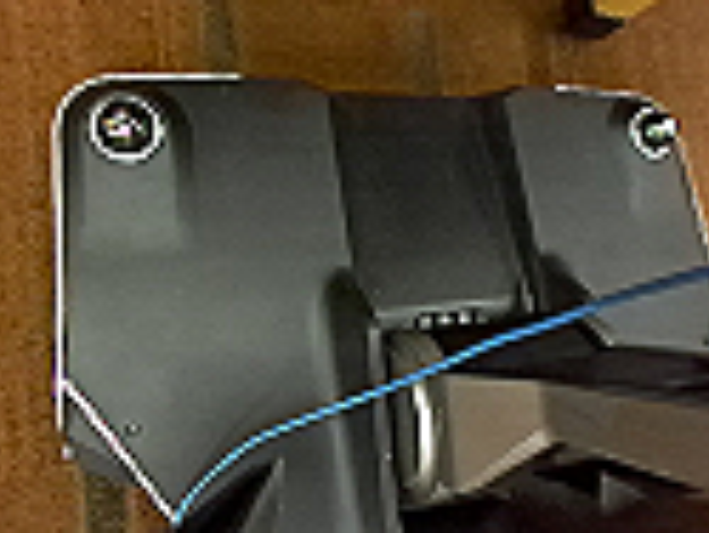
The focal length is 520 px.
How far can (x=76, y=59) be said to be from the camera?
66.3 cm

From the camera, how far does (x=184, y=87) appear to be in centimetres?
43.3

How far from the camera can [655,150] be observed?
56.3 centimetres

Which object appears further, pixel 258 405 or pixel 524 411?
pixel 258 405

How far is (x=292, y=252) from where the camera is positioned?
0.424 metres

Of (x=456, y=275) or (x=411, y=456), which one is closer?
(x=411, y=456)

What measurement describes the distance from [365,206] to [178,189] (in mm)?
168

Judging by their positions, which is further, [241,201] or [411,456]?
[241,201]

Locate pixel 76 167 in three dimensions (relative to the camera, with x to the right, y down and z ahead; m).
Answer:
(-0.213, -0.076, 0.395)

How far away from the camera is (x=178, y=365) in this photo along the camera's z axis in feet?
1.270

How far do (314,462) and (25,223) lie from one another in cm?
48.2

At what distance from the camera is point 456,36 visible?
0.843 meters

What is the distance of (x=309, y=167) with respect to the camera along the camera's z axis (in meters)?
0.445

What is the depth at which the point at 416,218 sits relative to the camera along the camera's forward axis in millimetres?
497

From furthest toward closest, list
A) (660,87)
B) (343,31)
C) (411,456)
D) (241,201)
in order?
(660,87) → (343,31) → (241,201) → (411,456)

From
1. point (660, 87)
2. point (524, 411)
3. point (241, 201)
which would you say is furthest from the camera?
point (660, 87)

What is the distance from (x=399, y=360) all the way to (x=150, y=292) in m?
0.196

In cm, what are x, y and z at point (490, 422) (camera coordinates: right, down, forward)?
(7.8, 9.0, 29.5)

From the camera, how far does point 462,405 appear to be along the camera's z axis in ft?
1.026

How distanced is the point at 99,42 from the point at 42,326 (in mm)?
371

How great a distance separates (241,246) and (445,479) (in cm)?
23.1

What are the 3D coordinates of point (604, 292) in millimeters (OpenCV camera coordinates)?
(248, 25, 511)

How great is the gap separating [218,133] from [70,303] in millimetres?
176
